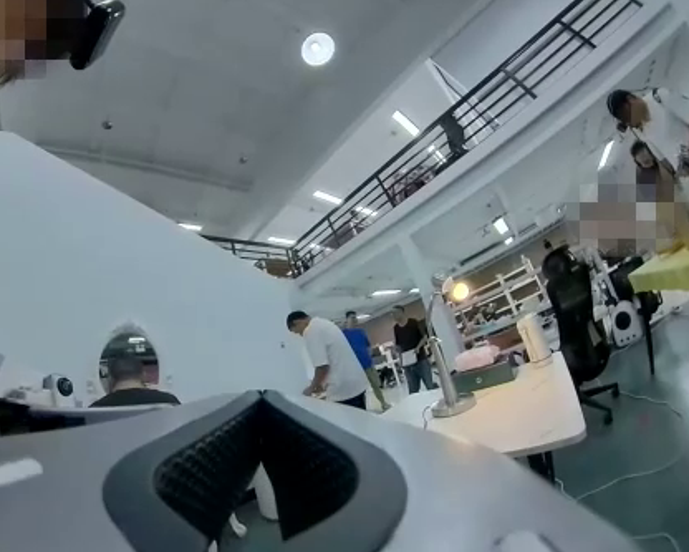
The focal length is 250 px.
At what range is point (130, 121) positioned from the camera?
10.747 ft

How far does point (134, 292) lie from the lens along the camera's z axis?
60.82 inches

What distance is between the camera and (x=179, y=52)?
9.045ft

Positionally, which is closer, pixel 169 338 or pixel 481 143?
pixel 169 338

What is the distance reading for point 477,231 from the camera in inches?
191.50

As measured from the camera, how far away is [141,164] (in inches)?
161.45

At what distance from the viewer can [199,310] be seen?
78.06 inches

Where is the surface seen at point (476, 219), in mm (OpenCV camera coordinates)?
(2308, -941, 4344)

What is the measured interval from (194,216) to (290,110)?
3978 millimetres

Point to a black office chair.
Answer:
(582, 309)

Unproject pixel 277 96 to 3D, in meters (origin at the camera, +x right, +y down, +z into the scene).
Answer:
(-1.142, -3.622, 4.309)

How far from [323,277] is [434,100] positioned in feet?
15.691

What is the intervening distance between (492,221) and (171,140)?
6481 millimetres

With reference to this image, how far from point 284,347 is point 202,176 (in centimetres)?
500.3

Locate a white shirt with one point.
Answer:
[328, 357]

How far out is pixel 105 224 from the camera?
1488 millimetres

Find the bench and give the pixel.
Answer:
(524, 418)

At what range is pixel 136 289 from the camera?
61.71 inches

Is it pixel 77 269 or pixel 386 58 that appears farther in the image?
pixel 386 58

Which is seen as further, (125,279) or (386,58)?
(386,58)

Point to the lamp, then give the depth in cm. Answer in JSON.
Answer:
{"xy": [448, 385], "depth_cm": 80.7}
